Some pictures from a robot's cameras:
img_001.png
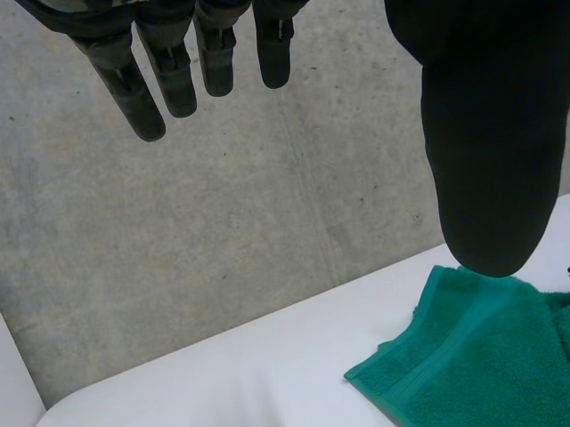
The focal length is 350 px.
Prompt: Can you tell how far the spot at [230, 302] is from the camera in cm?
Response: 66.6 cm

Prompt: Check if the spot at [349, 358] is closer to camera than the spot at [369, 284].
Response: Yes

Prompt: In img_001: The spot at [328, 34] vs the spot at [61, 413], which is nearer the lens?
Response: The spot at [61, 413]

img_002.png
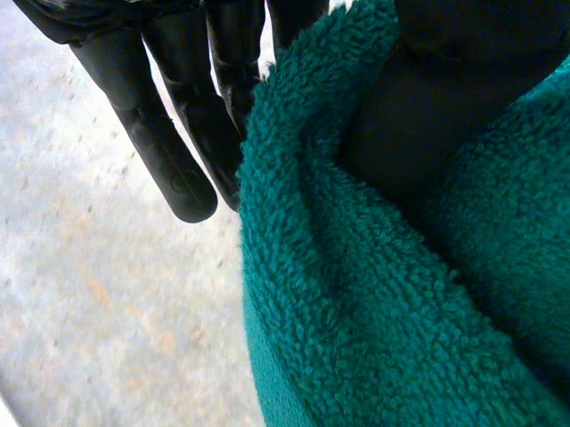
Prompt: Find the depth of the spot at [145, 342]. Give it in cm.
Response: 65.4 cm

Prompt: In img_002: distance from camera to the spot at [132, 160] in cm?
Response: 73.5 cm

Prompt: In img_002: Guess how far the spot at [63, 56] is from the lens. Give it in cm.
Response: 76.8 cm

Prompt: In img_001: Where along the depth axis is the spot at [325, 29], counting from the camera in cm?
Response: 66.5 cm

